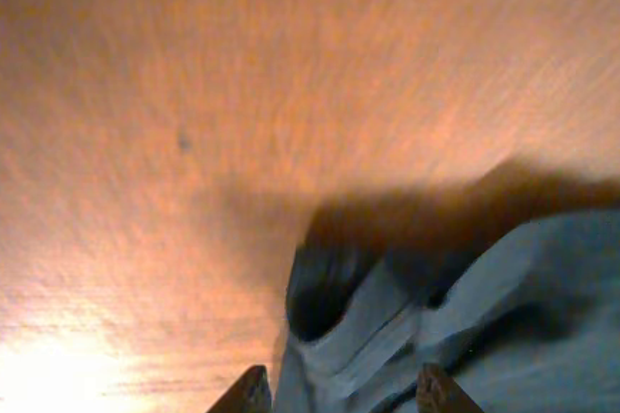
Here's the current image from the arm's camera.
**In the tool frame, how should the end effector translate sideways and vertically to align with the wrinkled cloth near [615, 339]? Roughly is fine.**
0.11 m right, 0.06 m down.

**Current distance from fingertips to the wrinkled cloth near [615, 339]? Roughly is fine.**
Approximately 0.15 m.

